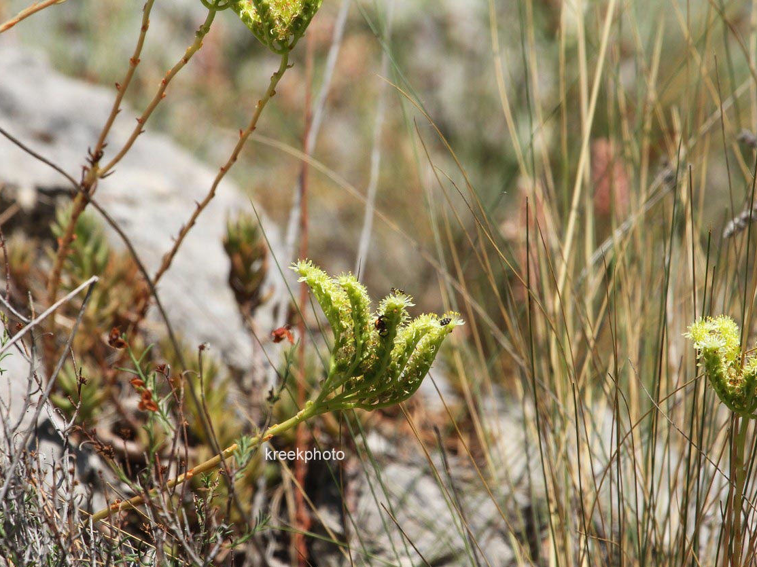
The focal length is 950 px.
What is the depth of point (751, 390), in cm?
28.2
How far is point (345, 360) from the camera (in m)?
0.28
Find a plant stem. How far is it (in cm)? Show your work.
Location: (212, 462)
Edge pixels: (92, 521), (321, 409)
Apparent size = √((321 - 92)² + (521 - 409)²) = 255 px
Physical size ≈ 7.5 cm
Distance = focal length · physical size / apparent size = 950 · 7.5 / 255 = 27.9 cm
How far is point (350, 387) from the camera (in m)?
0.28
